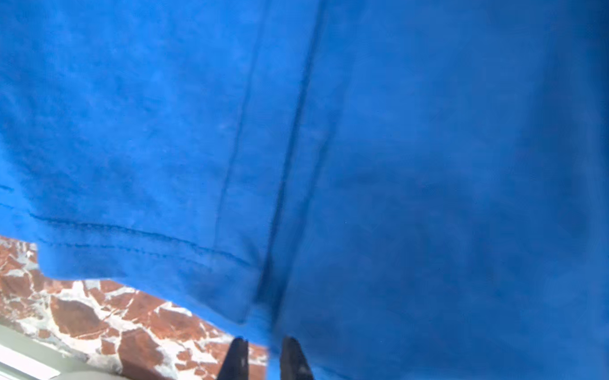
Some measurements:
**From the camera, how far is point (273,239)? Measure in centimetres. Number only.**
10.0

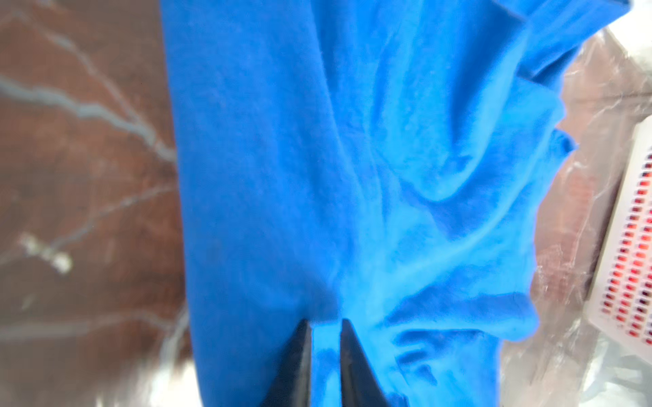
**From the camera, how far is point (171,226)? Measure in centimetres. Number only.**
7.4

